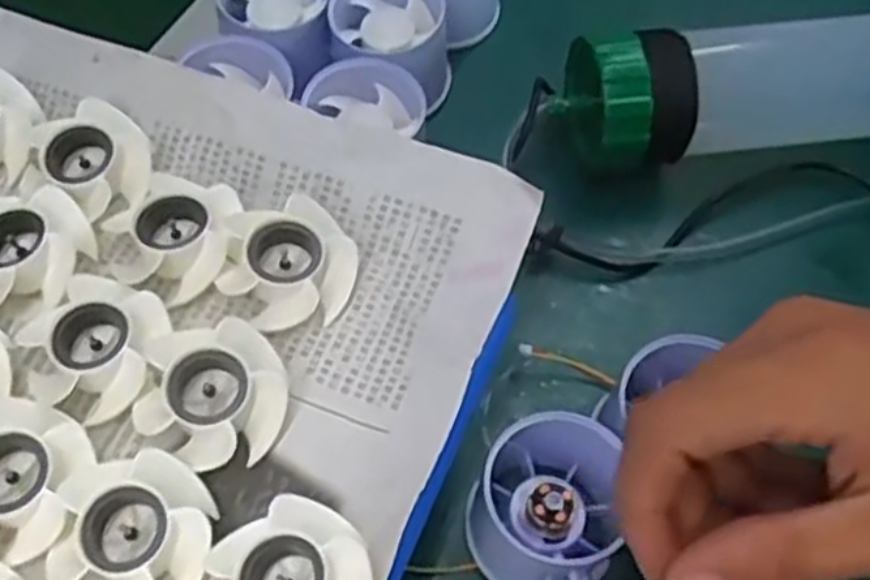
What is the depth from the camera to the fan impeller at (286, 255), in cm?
29.1
